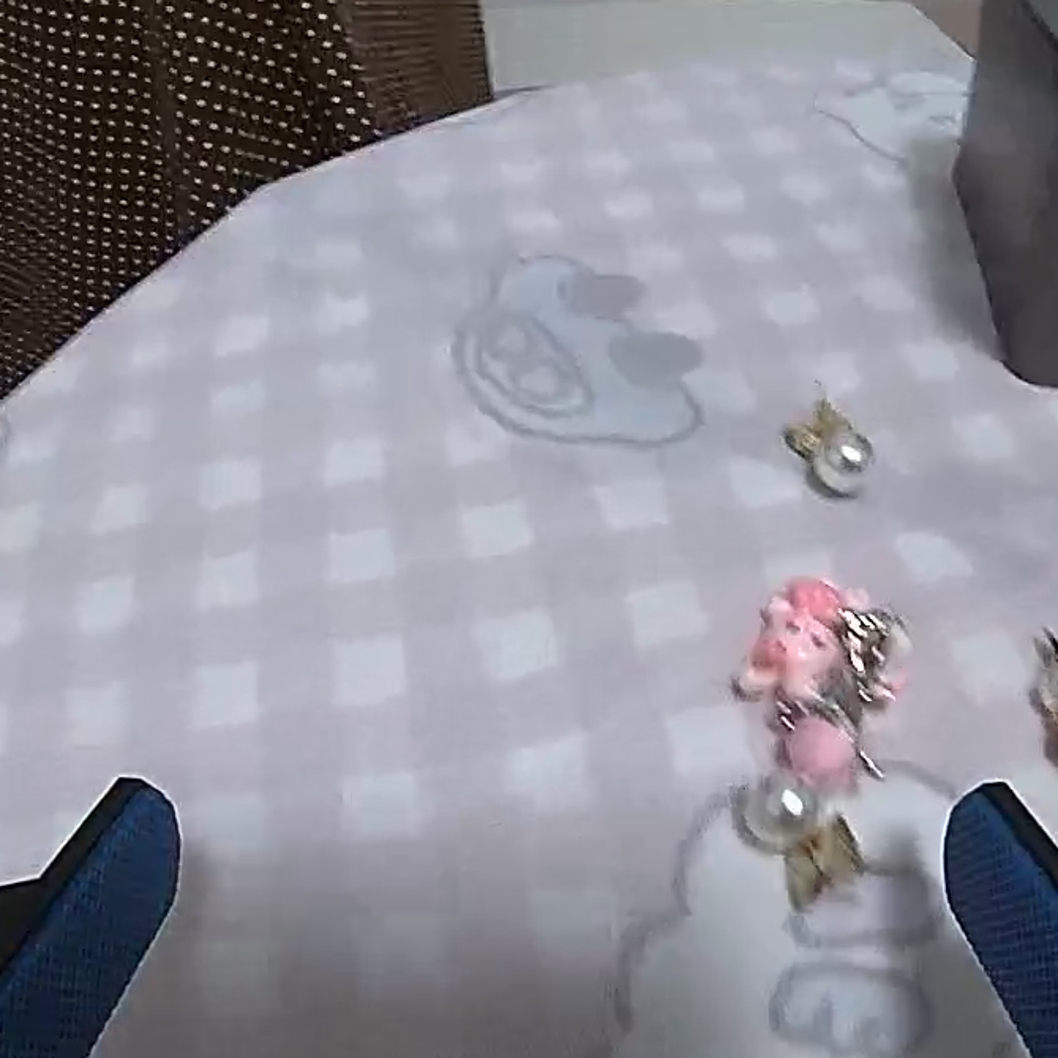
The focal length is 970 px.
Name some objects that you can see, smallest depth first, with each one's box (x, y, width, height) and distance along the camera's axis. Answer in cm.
- pink beaded keychain: [734, 578, 172, 330]; 14.5 cm
- pink bear charm: [734, 578, 168, 216]; 14.6 cm

